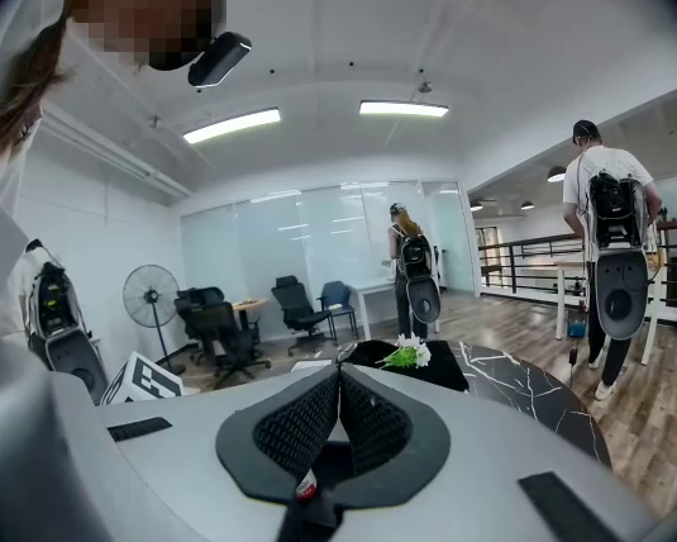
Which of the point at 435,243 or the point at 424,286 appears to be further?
the point at 435,243

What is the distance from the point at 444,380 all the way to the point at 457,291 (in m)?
4.21

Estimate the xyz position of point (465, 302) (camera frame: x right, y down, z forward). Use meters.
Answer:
(2.341, 0.571, 3.127)

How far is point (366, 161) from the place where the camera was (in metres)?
3.09

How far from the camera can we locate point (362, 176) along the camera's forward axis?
3088 millimetres

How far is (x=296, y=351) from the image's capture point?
2.36 metres

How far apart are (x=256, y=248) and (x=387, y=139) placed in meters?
2.86

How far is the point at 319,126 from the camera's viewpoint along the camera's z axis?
2.93 m

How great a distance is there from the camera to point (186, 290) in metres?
2.72

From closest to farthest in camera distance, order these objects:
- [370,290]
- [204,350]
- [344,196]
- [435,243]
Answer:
[204,350], [370,290], [344,196], [435,243]

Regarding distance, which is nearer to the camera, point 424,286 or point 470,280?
point 424,286

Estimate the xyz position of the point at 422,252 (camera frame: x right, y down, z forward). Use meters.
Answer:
(0.808, -0.179, 1.754)

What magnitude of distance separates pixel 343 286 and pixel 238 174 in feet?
8.71

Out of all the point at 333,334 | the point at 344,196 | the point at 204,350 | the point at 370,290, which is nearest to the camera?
the point at 204,350

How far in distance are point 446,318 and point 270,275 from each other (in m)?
2.80

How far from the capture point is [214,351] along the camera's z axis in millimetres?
1465

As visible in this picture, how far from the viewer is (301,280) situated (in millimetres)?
2999

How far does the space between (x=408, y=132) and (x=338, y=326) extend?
3.83 metres

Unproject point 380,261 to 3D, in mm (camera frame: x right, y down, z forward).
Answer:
(692, -158, 3109)

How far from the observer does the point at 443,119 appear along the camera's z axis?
2.79 meters

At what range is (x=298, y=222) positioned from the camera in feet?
9.84

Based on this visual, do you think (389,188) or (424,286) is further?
(389,188)

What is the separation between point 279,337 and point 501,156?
4709 mm
